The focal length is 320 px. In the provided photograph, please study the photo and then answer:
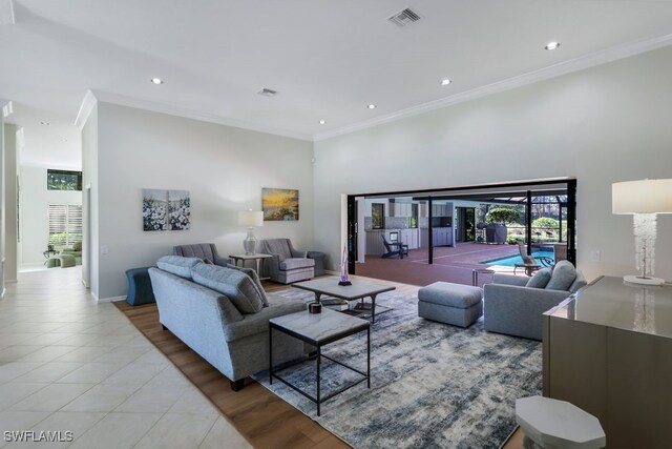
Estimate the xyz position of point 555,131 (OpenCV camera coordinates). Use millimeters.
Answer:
(3136, -1317, 4602)

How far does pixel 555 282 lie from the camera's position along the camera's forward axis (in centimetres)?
362

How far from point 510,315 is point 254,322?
9.64 ft

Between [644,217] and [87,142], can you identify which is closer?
[644,217]

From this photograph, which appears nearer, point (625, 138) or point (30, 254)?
point (625, 138)

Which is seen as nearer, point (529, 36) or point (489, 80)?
point (529, 36)

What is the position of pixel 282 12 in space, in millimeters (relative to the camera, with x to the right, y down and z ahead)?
(-535, -2141, 3258)

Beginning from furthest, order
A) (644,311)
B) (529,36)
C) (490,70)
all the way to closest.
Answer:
(490,70) > (529,36) > (644,311)

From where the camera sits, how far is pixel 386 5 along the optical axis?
3.17 metres

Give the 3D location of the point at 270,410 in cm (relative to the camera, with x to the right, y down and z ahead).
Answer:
(-48, 137, 238)

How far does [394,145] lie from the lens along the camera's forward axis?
6.65 metres

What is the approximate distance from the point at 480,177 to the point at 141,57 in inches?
207

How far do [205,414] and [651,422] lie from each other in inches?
104

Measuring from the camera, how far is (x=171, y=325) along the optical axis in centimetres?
370

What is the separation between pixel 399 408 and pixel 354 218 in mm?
5839

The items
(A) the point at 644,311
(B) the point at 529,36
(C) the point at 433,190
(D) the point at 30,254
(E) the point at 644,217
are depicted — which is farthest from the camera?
(D) the point at 30,254

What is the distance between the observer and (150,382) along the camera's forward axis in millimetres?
2799

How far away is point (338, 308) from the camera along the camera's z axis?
498 cm

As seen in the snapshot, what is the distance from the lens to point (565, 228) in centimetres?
493

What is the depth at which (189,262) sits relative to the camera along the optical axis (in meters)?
3.51

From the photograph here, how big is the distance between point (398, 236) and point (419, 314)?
28.1 feet

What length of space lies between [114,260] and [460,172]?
6139mm

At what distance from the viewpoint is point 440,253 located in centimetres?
1232
